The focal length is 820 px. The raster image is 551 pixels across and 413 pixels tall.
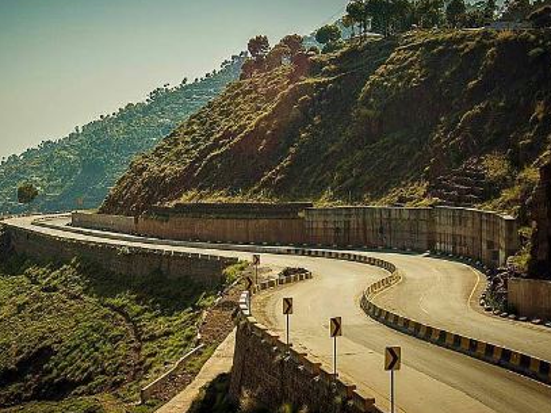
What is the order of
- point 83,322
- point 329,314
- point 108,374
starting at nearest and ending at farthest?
point 329,314, point 108,374, point 83,322

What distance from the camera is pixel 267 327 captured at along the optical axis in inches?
1168

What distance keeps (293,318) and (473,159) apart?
3341 centimetres

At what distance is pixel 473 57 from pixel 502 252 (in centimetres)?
3550

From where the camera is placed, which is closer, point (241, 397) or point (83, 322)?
point (241, 397)

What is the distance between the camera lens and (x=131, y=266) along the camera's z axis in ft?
210

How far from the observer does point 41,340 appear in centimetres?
5566

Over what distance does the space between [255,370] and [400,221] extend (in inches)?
1340

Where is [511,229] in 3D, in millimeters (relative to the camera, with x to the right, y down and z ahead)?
(11533, 1129, 41296)

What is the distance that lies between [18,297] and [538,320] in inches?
2117

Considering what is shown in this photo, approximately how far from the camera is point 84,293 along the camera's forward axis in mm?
64600

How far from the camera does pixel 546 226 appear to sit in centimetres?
3081

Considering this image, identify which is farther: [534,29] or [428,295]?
[534,29]

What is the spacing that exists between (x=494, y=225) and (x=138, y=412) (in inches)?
862

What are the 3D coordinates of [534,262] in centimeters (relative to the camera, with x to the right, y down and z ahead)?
(953, 205, 3116)

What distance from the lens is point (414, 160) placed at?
69.0 m

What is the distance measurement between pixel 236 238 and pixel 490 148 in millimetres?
22322

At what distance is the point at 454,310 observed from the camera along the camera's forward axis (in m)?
32.8

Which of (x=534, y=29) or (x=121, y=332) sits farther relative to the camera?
(x=534, y=29)

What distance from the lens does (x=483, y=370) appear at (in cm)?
2306

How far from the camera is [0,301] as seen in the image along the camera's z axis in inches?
2899

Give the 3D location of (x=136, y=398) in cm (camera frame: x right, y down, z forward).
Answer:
(-599, 827, 3521)

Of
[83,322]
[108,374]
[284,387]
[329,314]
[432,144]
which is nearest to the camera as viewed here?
[284,387]
